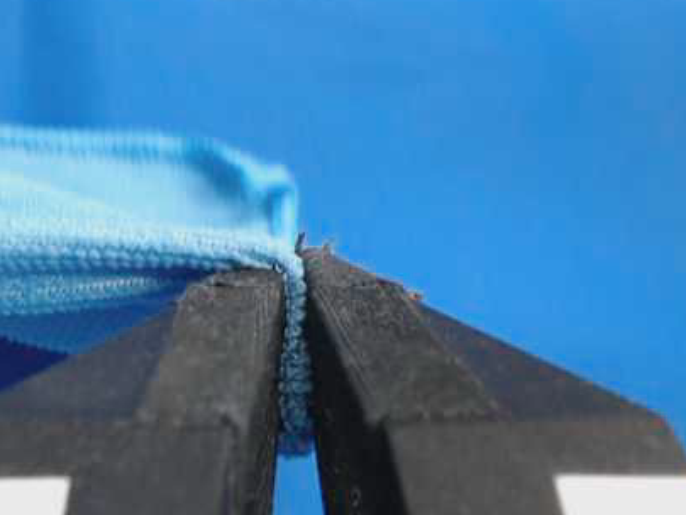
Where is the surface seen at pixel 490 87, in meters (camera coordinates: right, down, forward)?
(0.044, -0.052, 0.331)

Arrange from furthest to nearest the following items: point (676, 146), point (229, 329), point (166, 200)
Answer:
point (676, 146) → point (166, 200) → point (229, 329)

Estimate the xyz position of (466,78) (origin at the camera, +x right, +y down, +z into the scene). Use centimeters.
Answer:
(3.7, -5.4, 32.9)

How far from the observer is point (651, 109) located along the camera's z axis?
347 millimetres

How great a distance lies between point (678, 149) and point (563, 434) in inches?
10.98

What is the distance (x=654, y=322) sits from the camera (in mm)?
304

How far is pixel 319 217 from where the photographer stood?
0.938 feet

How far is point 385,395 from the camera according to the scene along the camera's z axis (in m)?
0.093

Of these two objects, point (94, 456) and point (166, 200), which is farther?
point (166, 200)

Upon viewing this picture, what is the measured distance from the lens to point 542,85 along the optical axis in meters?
0.338

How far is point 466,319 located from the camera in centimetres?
28.5

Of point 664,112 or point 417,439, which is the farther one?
point 664,112

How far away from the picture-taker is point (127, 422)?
0.266 ft

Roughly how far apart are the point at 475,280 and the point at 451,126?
0.051m

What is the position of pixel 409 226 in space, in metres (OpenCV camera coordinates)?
(0.018, -0.008, 0.294)

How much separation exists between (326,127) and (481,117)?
5.1 centimetres

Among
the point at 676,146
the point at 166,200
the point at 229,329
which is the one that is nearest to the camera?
the point at 229,329

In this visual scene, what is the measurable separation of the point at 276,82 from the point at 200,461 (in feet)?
0.780

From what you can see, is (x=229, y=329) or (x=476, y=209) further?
(x=476, y=209)

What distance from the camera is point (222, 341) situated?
107 millimetres

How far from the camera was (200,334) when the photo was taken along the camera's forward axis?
0.358 feet

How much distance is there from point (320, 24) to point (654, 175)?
0.110 m

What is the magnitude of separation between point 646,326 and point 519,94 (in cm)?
8.0
